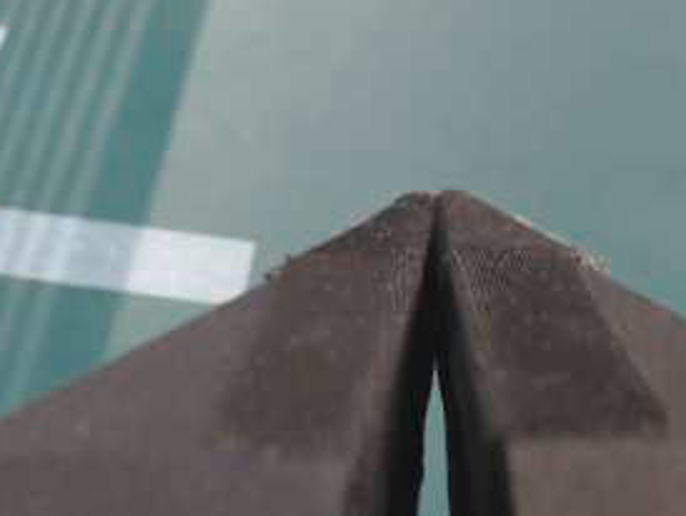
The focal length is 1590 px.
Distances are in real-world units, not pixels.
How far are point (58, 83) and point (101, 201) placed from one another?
0.04m

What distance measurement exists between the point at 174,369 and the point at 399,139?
268mm

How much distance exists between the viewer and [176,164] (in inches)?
13.85

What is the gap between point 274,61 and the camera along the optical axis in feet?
1.23

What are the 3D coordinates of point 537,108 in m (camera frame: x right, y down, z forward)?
(0.045, -0.035, 0.370)

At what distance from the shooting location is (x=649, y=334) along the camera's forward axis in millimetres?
103

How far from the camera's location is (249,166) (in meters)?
0.35

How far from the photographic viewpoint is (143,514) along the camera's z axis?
0.07m

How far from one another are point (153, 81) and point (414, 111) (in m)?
0.06

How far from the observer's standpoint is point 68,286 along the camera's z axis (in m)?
0.33

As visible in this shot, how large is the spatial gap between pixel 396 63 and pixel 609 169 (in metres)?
0.06

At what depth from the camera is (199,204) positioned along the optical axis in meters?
0.34

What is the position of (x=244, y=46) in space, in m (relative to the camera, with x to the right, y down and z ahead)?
(-0.024, -0.050, 0.379)

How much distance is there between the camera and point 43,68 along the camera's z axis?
37.0 centimetres

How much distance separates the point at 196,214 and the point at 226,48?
0.05 m

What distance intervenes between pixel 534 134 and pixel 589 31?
1.61 inches

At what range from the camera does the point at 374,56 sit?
379 millimetres

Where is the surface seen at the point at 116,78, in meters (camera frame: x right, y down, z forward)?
(-0.052, -0.041, 0.369)
